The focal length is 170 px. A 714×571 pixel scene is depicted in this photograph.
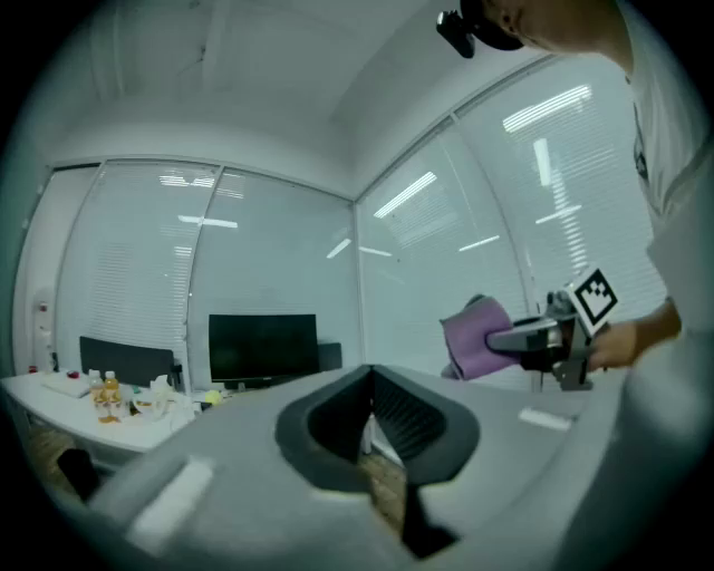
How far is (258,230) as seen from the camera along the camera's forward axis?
3.706ft

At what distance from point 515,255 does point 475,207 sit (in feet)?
1.088

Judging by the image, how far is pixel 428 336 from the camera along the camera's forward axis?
937mm

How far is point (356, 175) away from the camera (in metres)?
1.707

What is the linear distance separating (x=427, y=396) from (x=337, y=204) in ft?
5.866

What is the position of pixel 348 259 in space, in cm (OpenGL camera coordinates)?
(-14.2, 23.5, -155.1)

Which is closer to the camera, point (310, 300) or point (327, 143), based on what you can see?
point (310, 300)

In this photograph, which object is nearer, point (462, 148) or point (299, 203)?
point (462, 148)

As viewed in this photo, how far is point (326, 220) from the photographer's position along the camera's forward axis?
4.898 feet

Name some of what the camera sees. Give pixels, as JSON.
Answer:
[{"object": "cloth", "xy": [476, 338]}]

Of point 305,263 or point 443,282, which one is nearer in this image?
point 443,282

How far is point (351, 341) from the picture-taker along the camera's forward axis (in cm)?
140.7

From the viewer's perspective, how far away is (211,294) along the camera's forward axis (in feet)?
2.893

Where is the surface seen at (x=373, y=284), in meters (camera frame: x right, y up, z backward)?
(0.076, -0.004, -1.383)

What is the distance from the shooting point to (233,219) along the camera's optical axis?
1.030m

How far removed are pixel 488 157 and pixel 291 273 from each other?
1.488 meters

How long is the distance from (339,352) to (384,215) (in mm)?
1175

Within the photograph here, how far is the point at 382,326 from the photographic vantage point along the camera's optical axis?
1.260 metres
